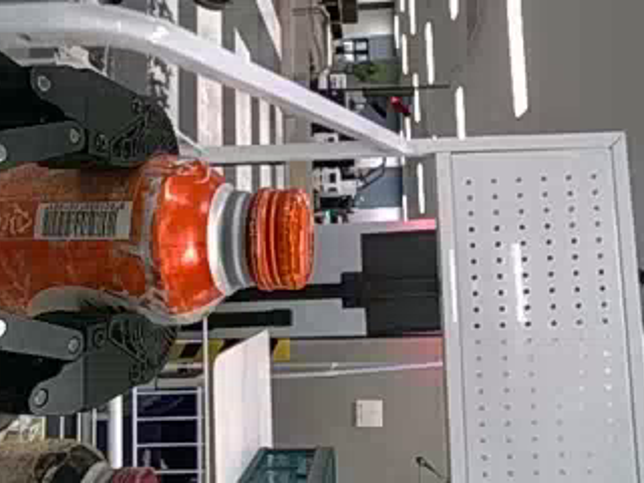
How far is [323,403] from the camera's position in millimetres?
2039

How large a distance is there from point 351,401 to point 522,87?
3163mm

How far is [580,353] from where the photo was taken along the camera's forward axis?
0.422 m

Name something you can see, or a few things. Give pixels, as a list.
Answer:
- orange bottle [186, 240]

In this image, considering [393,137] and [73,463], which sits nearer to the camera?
[73,463]

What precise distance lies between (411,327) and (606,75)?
225.5 centimetres

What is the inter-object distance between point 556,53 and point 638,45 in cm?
97.4

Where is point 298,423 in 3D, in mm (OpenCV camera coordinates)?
(-109, 861, 2058)

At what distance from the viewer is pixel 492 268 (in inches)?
16.97

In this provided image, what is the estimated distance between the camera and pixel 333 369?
2046 millimetres

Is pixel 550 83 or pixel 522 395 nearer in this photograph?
pixel 522 395

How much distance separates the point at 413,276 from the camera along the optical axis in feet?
4.447

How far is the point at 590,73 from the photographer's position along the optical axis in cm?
273.9

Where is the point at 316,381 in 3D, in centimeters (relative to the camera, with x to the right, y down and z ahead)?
(-2.3, 65.7, 204.6)

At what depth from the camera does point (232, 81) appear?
0.274 m

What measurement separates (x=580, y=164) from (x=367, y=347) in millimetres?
1687

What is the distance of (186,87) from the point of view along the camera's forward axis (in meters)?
2.891

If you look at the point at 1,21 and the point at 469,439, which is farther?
the point at 469,439
